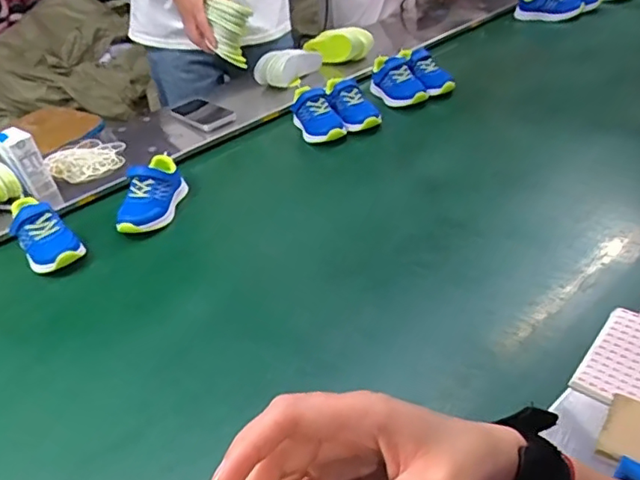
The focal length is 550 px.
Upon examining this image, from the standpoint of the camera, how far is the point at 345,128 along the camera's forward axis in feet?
3.37

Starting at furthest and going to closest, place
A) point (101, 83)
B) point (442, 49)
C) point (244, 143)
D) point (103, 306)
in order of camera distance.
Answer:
point (101, 83) → point (442, 49) → point (244, 143) → point (103, 306)

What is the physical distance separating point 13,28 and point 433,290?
8.026 ft

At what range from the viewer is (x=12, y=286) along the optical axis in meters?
0.79

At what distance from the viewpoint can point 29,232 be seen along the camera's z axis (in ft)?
2.67

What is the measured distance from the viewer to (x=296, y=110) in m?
1.09

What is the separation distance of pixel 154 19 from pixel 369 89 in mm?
533

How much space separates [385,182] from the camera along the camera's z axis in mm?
964

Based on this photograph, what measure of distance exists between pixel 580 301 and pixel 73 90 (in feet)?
6.95

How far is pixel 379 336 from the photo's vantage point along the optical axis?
2.063ft

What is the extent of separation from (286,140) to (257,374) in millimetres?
578

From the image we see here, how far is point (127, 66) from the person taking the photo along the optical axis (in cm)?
249.4

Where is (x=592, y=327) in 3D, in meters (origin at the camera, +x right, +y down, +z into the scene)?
(0.294, 0.094, 0.596)

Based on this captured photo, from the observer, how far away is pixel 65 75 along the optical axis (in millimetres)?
2297

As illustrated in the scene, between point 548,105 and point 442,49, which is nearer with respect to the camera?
point 548,105

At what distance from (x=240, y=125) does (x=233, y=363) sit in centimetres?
62.2

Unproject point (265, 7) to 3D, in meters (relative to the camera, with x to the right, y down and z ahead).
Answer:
(-0.136, -0.586, 1.393)

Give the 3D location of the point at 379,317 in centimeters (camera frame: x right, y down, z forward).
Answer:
(7.0, 9.1, 65.1)

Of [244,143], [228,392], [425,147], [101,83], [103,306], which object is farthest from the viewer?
[101,83]

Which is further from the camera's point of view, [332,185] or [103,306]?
[332,185]

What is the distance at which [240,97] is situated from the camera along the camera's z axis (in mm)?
1379

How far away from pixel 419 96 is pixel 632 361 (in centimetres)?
69.9
